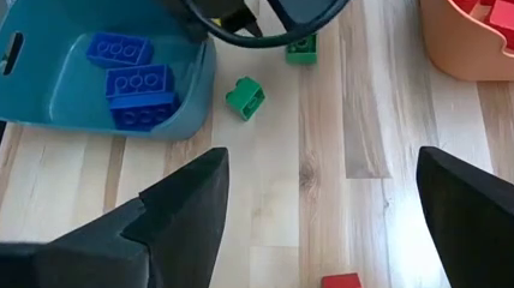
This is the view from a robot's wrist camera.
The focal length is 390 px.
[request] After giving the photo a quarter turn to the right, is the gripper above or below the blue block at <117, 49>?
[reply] below
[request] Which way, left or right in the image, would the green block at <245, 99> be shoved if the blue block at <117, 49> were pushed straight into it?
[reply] right
